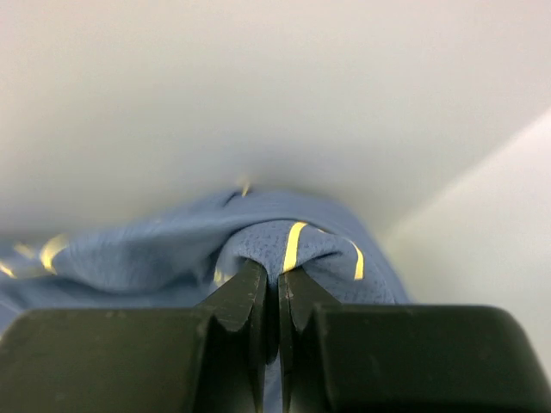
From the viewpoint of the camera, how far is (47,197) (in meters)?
0.218

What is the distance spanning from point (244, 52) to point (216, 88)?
0.022 meters

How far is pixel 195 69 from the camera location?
0.143m

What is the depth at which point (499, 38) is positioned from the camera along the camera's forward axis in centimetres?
14.7

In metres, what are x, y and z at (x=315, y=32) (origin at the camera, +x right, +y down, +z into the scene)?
(0.017, -0.068, 0.133)

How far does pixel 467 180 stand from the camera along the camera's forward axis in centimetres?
26.3

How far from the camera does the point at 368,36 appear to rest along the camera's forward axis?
13.8 centimetres

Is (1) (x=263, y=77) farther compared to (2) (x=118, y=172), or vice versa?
(2) (x=118, y=172)

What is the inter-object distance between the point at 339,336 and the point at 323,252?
0.303 feet

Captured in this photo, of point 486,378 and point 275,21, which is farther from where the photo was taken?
point 275,21

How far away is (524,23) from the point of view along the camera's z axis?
14.3 centimetres

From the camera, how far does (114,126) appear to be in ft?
0.548

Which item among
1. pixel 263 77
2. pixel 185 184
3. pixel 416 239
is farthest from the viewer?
pixel 416 239

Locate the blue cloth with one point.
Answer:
(155, 250)

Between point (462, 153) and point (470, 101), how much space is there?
0.057m

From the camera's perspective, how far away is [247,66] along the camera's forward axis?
0.474 feet

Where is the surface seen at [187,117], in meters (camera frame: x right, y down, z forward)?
(-0.042, -0.043, 0.167)

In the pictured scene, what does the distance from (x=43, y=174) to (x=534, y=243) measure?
0.311 m
